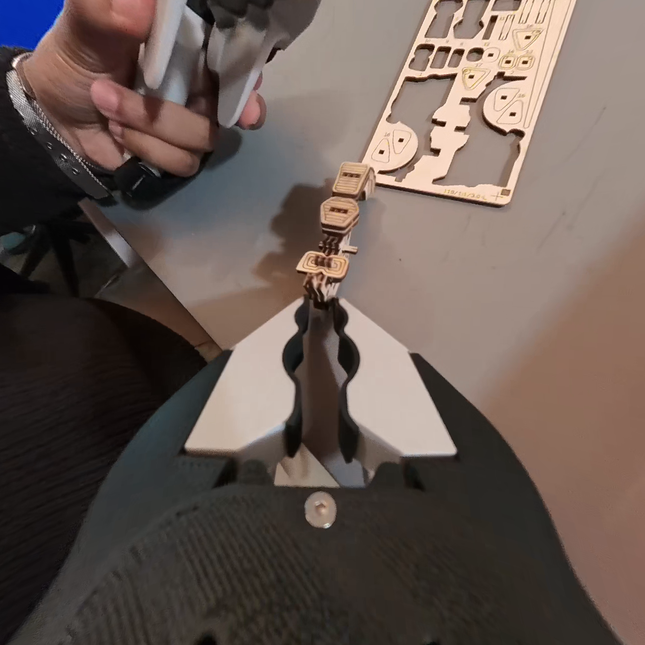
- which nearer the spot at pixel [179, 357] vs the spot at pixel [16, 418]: The spot at pixel [16, 418]
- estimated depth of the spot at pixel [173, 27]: 10 centimetres
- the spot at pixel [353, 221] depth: 14 centimetres
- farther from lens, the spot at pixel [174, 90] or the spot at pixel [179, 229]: The spot at pixel [179, 229]
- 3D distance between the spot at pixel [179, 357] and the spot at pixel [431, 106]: 25 centimetres
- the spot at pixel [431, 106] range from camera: 18 centimetres
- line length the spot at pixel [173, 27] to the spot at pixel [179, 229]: 12 centimetres
